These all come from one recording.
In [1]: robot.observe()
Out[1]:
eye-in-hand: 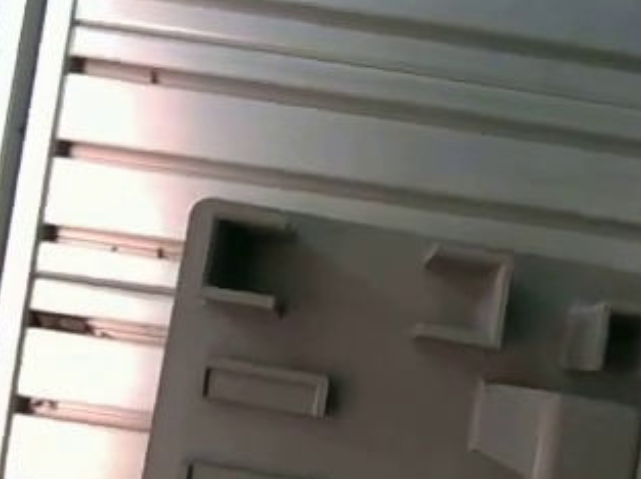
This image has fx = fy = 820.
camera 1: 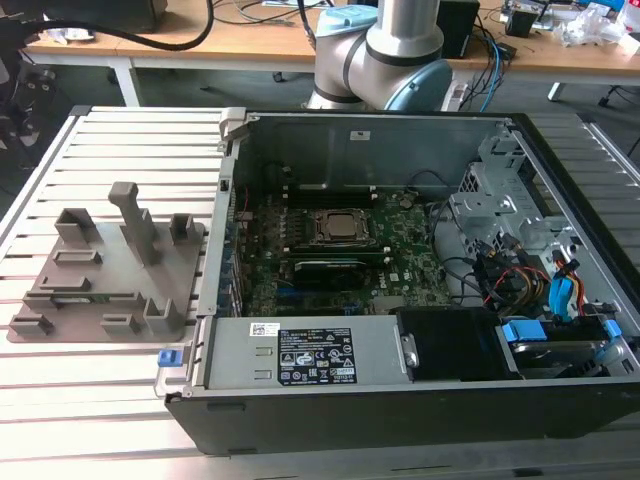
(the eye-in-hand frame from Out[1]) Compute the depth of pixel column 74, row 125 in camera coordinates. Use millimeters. 384
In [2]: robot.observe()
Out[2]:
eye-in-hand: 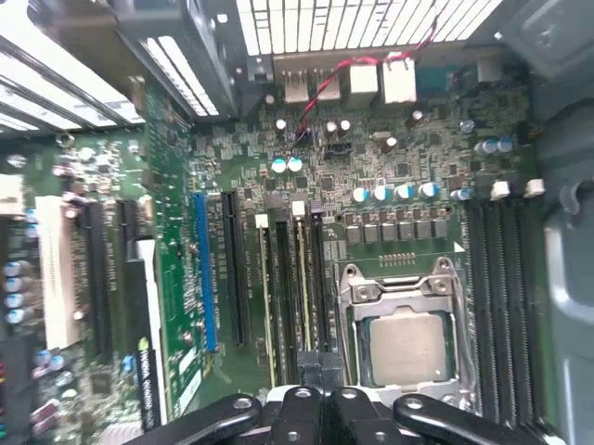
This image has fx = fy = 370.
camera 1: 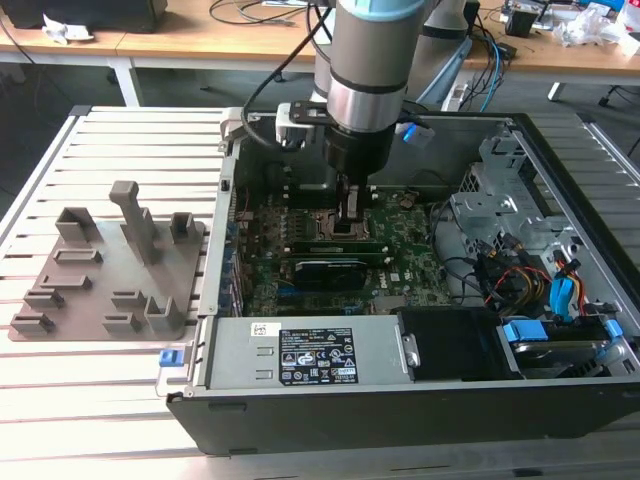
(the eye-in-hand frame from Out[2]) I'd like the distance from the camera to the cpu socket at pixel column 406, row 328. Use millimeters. 213
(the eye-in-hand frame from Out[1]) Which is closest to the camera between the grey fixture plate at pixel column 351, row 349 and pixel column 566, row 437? pixel column 566, row 437
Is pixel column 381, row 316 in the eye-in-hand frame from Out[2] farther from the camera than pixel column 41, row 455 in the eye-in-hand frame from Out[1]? No
